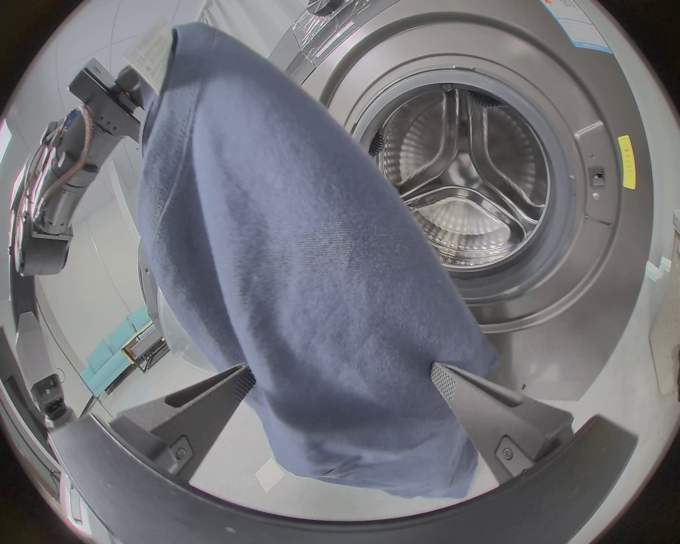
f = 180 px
Weighing the spot at <398, 188> against the spot at <433, 153> for camera distance, the nearer is the spot at <433, 153>.
Weighing the spot at <472, 139> against the spot at <499, 343> for camera distance, the nearer is the spot at <499, 343>.
Weighing the spot at <191, 371> against the spot at <415, 202> for camera distance, the nearer is the spot at <191, 371>.
The estimated distance from the spot at <472, 139> to the spot at <465, 270> is 32.2 cm.
Along the camera's viewing axis, the spot at <465, 270> is 30.5 cm out.
The segment joining the spot at <415, 202> and the spot at <433, 153> has a length of 15.8 cm.
The actual distance between the spot at <499, 343> and the spot at <191, 371> is close to 65.4 cm.
